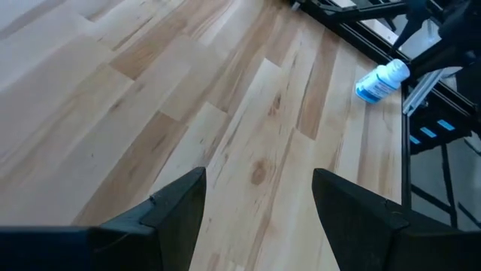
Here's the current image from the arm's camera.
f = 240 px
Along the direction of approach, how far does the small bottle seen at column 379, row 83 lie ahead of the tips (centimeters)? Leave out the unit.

35.3

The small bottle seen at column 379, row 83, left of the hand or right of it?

right

